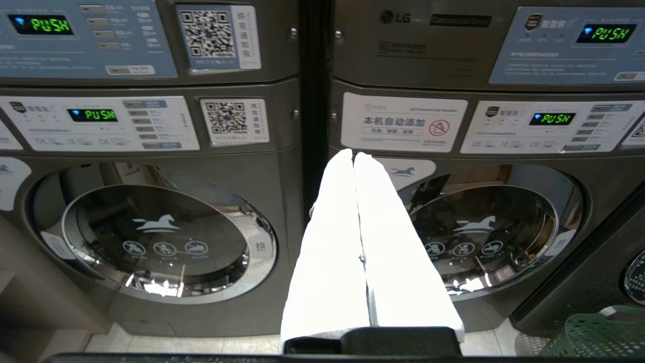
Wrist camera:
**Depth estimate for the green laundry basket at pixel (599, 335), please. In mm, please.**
977

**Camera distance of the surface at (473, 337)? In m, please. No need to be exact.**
1.19

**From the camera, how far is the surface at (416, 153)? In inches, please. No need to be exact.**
23

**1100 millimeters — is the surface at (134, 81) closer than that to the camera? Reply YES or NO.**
YES

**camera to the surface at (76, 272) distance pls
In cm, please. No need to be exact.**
87

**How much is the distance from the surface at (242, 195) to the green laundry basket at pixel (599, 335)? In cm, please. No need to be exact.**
111

